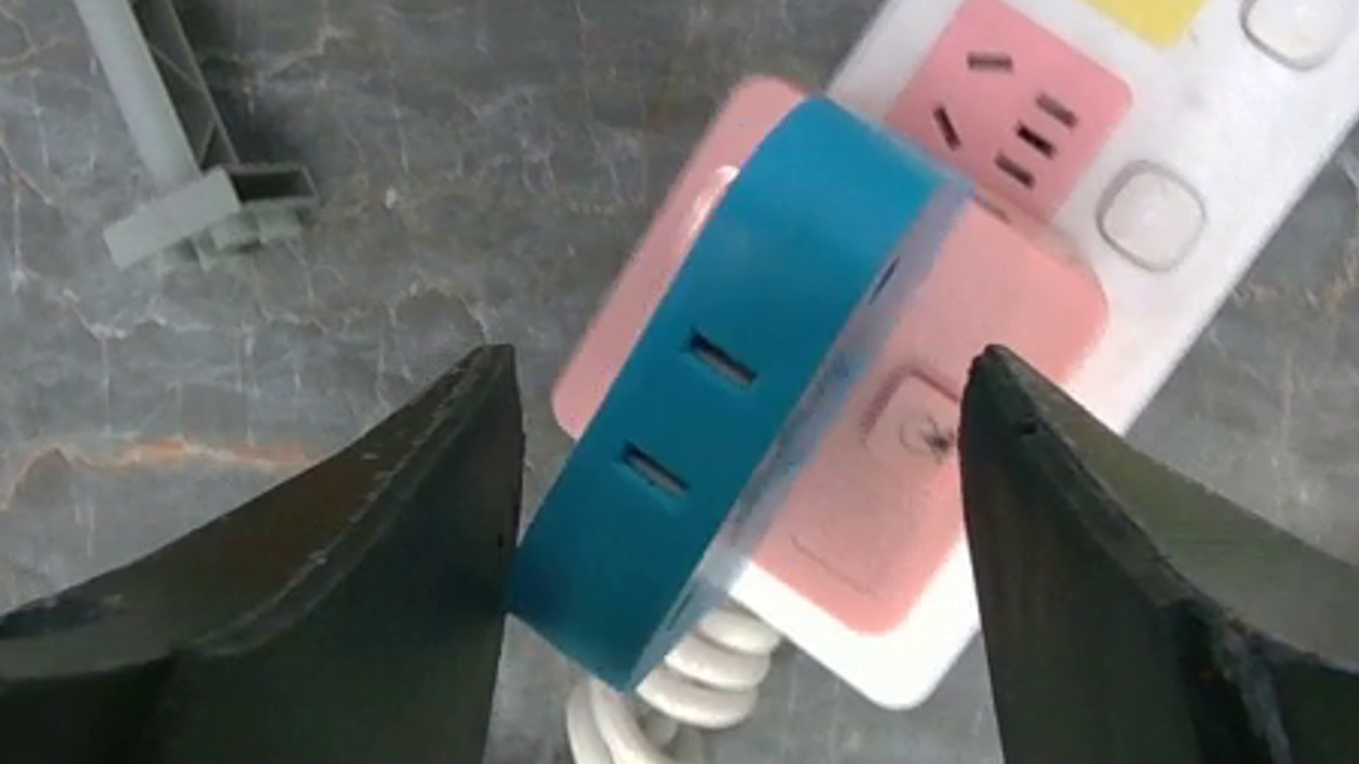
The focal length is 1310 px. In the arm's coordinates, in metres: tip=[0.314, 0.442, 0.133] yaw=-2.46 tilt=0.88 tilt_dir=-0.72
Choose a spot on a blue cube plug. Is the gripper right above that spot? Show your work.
Blue cube plug: pixel (753, 312)
Where the gripper would land: (743, 371)
Gap right in the picture ≈ 0.006 m
Gap up in the picture ≈ 0.009 m
Picture right, in the arm's axes = (cos(yaw), sin(yaw)) = (cos(-2.46), sin(-2.46)) = (-0.777, -0.630)
Picture up, in the arm's axes = (-sin(yaw), cos(yaw)) = (0.630, -0.777)
Move = gap right × picture right + gap up × picture up = 0.006 × (-0.777, -0.630) + 0.009 × (0.630, -0.777) = (0.001, -0.011) m
Goal = tip + move = (0.314, 0.442) + (0.001, -0.011) = (0.315, 0.431) m
Length of the move = √(0.001² + (-0.011)²) = 0.011 m
Lined up (within 0.02 m)? 0.011 < 0.02, so yes
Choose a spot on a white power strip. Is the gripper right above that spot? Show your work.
White power strip: pixel (1206, 116)
Where the gripper would land: (743, 371)
Gap right in the picture ≈ 0.061 m
Gap up in the picture ≈ 0.034 m
Picture right, in the arm's axes = (cos(yaw), sin(yaw)) = (cos(-2.46), sin(-2.46)) = (-0.777, -0.630)
Picture up, in the arm's axes = (-sin(yaw), cos(yaw)) = (0.630, -0.777)
Move = gap right × picture right + gap up × picture up = 0.061 × (-0.777, -0.630) + 0.034 × (0.630, -0.777) = (-0.026, -0.065) m
Goal = tip + move = (0.314, 0.442) + (-0.026, -0.065) = (0.288, 0.377) m
Length of the move = √((-0.026)² + (-0.065)²) = 0.070 m
Lined up (within 0.02 m)? 0.070 ≥ 0.02, so no
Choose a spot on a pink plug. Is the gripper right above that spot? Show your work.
Pink plug: pixel (995, 312)
Where the gripper would land: (743, 371)
Gap right in the picture ≈ 0.027 m
Gap up in the picture ≈ 0.003 m
Picture right, in the arm's axes = (cos(yaw), sin(yaw)) = (cos(-2.46), sin(-2.46)) = (-0.777, -0.630)
Picture up, in the arm's axes = (-sin(yaw), cos(yaw)) = (0.630, -0.777)
Move = gap right × picture right + gap up × picture up = 0.027 × (-0.777, -0.630) + 0.003 × (0.630, -0.777) = (-0.019, -0.019) m
Goal = tip + move = (0.314, 0.442) + (-0.019, -0.019) = (0.295, 0.423) m
Length of the move = √((-0.019)² + (-0.019)²) = 0.027 m
Lined up (within 0.02 m)? 0.027 ≥ 0.02, so no
